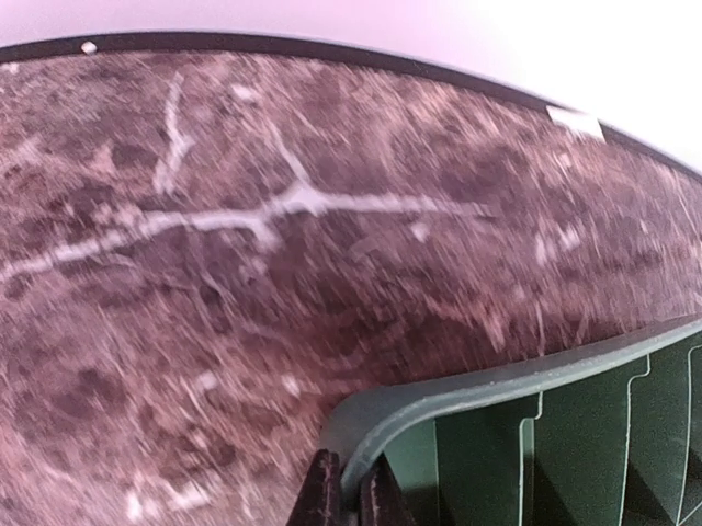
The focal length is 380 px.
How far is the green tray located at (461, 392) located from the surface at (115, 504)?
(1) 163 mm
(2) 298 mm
1
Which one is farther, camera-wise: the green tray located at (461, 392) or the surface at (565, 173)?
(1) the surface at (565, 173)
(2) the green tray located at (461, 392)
1
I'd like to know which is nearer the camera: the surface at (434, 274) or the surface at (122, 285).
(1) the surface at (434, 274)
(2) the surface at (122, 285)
2
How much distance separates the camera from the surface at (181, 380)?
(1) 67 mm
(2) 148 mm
2
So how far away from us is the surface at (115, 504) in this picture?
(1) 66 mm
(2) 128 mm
2
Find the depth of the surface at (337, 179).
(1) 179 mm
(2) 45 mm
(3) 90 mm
1
